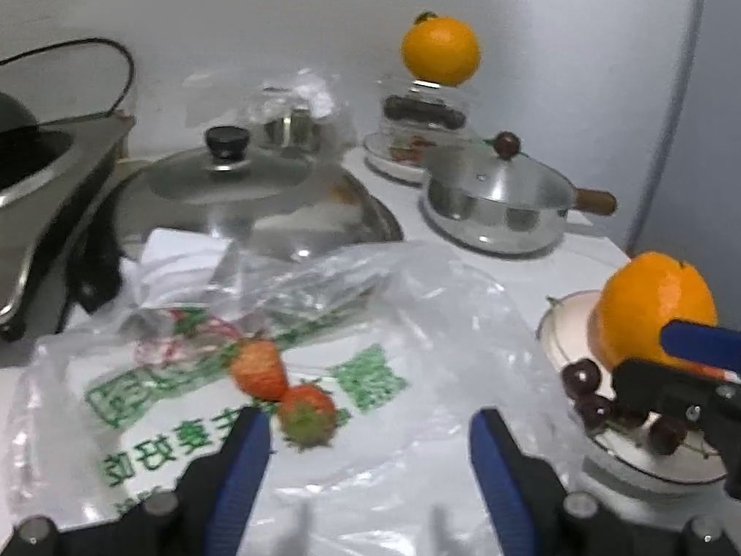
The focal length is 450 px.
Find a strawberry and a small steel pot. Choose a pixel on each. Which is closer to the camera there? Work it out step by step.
Strawberry: pixel (256, 366), depth ≈ 25.3 cm
Small steel pot: pixel (497, 201), depth ≈ 37.9 cm
Depths: 25.3 < 37.9
Answer: strawberry
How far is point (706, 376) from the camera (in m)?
0.120
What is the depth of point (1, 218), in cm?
26.4
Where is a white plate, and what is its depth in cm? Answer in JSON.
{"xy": [696, 462], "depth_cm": 21.7}
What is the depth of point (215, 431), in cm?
24.1
